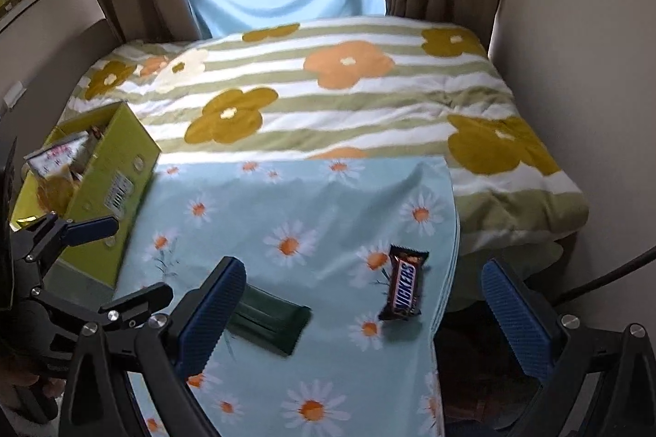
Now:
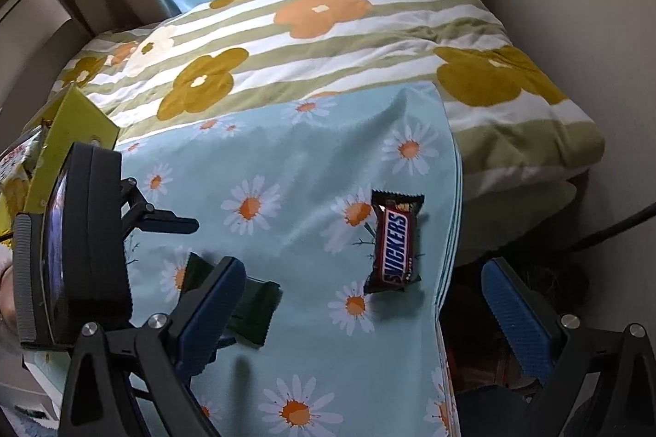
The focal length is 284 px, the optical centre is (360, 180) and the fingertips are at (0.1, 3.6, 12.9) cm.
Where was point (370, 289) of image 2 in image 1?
[382, 317]
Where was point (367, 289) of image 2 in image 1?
[380, 317]
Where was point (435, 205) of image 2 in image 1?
[436, 260]
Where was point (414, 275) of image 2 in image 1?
[417, 310]
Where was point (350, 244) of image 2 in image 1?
[370, 283]
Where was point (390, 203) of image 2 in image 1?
[403, 256]
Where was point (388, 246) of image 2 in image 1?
[399, 287]
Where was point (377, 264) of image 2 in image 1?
[389, 300]
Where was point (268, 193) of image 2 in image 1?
[305, 236]
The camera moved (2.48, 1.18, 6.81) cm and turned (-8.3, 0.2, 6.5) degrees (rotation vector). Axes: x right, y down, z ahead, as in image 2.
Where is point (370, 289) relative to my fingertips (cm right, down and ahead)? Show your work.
In image 1: (382, 317)
Lens distortion: too large to triangulate
Estimated depth ≈ 18.4 cm
Right of the camera ≈ 0.7 cm
Down from the camera ≈ 7.5 cm
From the fingertips = (right, down, depth) - fingertips = (0.7, 7.5, 18.4) - (0.1, 3.6, 12.9) = (0.6, 3.9, 5.5) cm
If I closed now, would that point be between the fingertips? no
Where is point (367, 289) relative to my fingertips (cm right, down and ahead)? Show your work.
In image 1: (380, 317)
Lens distortion: too large to triangulate
Estimated depth ≈ 18.4 cm
Right of the camera ≈ 0.5 cm
Down from the camera ≈ 7.5 cm
From the fingertips = (right, down, depth) - fingertips = (0.5, 7.5, 18.4) - (0.1, 3.6, 12.9) = (0.4, 3.9, 5.5) cm
If I closed now, would that point be between the fingertips? no
